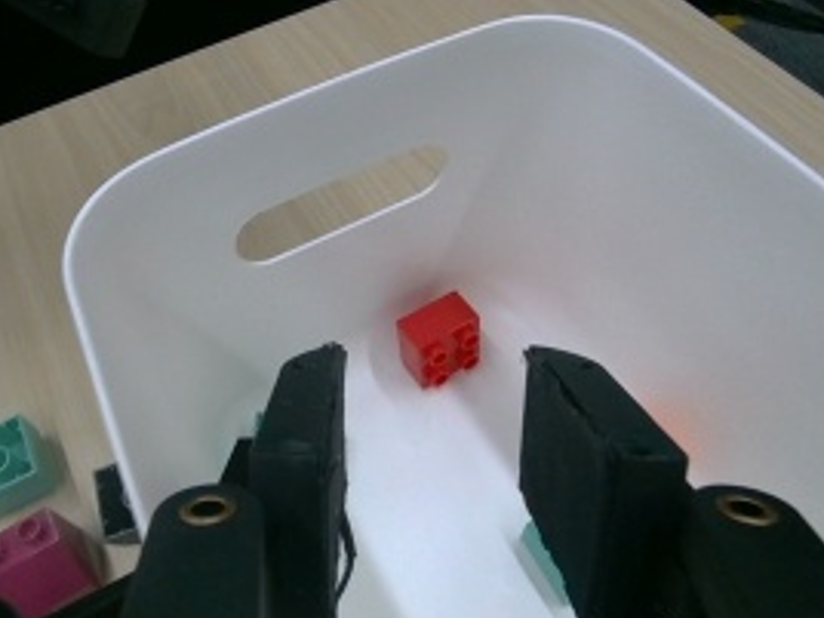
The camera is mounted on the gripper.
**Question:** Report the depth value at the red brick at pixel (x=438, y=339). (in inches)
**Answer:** 11.2

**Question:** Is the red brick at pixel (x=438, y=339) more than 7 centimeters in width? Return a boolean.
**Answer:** false

